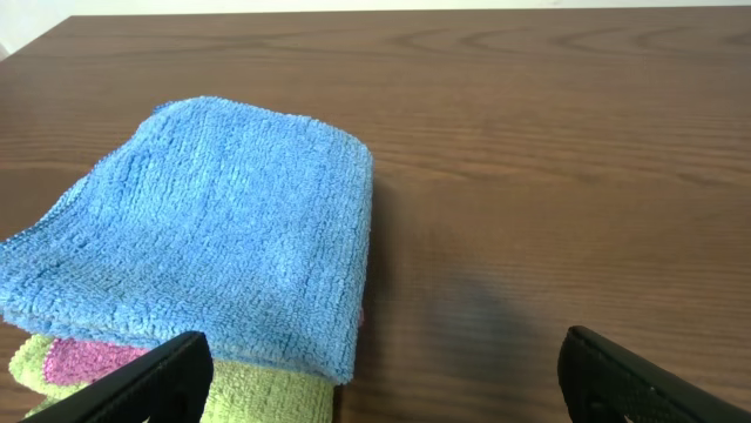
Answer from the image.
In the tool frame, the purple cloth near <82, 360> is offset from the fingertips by 12.7 centimetres to the left, 5.7 centimetres down and 4.7 centimetres forward.
